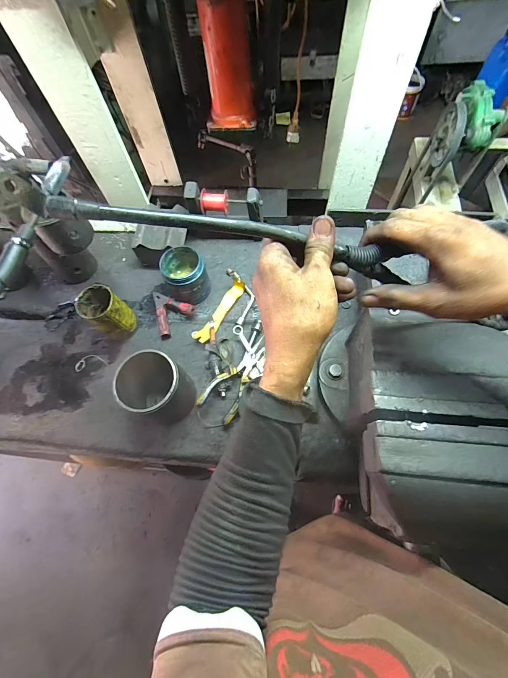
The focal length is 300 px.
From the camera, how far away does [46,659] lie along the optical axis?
112.7 centimetres

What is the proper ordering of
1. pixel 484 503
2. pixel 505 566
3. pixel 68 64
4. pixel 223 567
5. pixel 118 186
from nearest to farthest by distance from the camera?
pixel 223 567 → pixel 484 503 → pixel 68 64 → pixel 118 186 → pixel 505 566

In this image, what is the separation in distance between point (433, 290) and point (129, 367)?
0.515m

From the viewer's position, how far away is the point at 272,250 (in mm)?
260

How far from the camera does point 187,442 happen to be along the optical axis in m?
0.582

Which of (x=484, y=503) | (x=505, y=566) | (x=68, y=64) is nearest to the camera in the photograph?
(x=484, y=503)

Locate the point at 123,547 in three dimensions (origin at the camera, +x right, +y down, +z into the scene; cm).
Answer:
(-54.3, 86.8, 124.5)

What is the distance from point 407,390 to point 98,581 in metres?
1.525

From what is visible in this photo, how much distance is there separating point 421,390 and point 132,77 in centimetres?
113.5

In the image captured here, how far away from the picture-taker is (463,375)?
32.3 centimetres

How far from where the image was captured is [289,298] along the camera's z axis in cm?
23.9

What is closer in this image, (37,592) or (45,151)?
(37,592)

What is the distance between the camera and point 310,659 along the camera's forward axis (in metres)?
0.247

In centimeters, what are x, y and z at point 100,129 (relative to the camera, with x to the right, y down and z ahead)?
(-37.1, -50.4, 72.0)

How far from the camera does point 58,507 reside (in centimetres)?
130.7

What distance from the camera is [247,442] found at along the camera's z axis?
24.5 centimetres

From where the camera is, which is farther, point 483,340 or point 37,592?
point 37,592

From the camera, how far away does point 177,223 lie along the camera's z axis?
0.250m

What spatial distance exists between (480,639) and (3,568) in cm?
171.0

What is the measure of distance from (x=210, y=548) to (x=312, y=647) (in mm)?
135

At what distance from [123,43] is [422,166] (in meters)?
0.922

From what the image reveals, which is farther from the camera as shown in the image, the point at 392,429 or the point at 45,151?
the point at 45,151

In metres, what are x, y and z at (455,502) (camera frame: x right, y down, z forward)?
(0.194, 0.157, 0.287)
